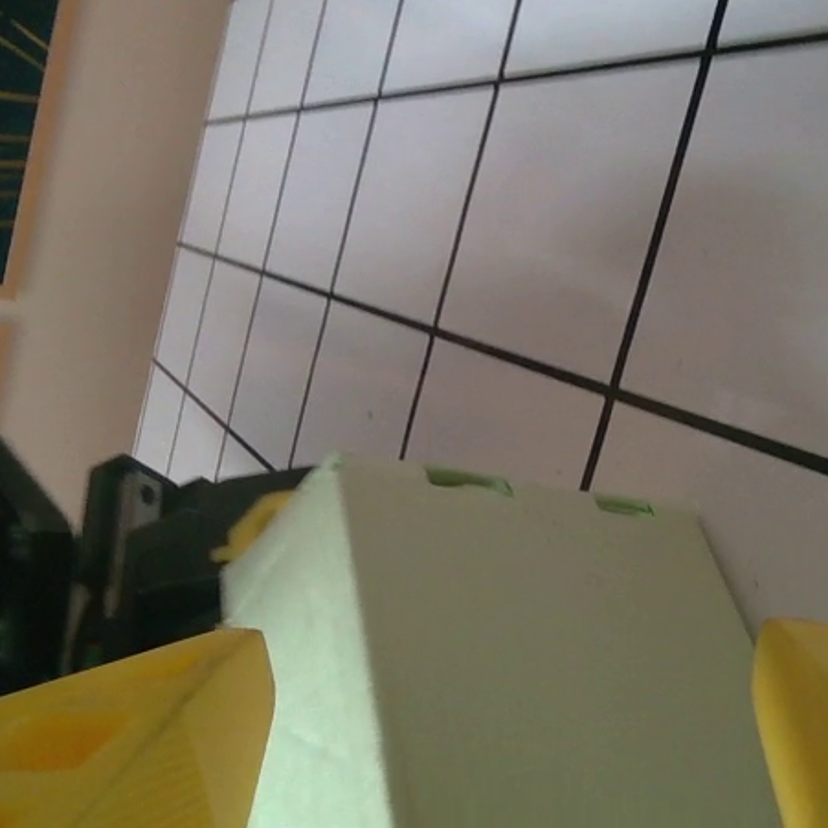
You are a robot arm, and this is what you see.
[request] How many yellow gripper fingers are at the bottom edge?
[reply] There are two.
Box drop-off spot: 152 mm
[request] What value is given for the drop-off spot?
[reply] 152 mm
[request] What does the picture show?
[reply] A pale green box sits between two yellow gripper fingers, with a white surface marked by a grid of dark lines behind it.
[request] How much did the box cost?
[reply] Can't tell from the photo.
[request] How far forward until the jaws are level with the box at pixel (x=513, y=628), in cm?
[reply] 2.7 cm.
